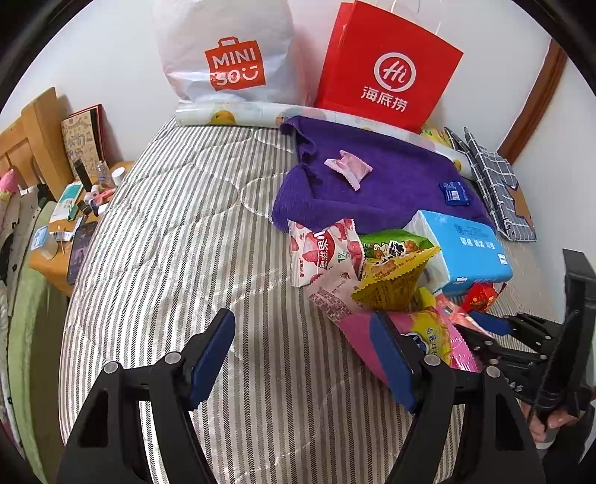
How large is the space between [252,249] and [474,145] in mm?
547

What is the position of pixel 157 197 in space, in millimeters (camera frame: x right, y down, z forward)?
(-172, -66, 226)

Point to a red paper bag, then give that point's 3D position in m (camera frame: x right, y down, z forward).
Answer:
[386, 67], at (0.152, -0.336, 0.292)

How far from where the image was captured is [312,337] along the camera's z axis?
0.179m

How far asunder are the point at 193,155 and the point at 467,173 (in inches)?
22.71

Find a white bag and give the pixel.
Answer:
[227,52]

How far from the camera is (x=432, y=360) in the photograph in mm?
70

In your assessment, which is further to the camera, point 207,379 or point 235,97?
point 235,97

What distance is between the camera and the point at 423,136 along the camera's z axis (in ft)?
1.387

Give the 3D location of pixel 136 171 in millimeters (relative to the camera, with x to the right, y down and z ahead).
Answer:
(-232, -114, 243)

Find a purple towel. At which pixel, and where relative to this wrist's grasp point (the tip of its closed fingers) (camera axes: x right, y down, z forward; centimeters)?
(391,178), offset (14.2, -15.4, 20.3)

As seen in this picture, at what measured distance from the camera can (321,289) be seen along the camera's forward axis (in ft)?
0.610

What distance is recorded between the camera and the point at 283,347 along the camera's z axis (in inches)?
6.69

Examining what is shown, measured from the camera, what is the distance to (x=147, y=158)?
26.0 cm

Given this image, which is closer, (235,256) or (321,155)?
(235,256)

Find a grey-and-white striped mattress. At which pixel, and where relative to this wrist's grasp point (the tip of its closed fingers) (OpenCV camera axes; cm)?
(167, 260), offset (-12.7, -2.8, 5.8)

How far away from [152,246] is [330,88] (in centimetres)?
38.7

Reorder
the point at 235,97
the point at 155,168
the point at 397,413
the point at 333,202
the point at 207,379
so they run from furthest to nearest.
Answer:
the point at 235,97, the point at 155,168, the point at 333,202, the point at 397,413, the point at 207,379

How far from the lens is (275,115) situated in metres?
0.321

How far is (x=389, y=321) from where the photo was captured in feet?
0.330

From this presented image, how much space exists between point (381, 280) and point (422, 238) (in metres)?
0.071
